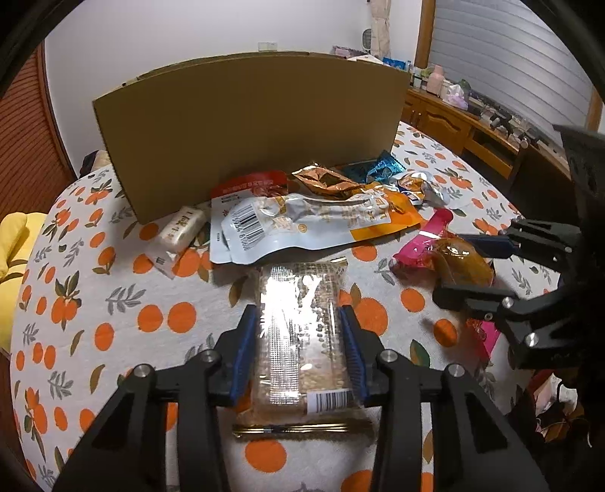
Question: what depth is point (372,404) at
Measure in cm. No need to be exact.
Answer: About 7 centimetres.

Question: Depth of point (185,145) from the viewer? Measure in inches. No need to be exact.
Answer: About 6 inches.

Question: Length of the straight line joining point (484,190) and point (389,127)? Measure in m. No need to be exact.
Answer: About 0.19 metres.

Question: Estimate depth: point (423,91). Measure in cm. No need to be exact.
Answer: About 121 centimetres.

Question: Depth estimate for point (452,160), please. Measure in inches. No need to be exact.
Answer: About 12 inches.

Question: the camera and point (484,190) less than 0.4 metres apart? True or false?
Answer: True.

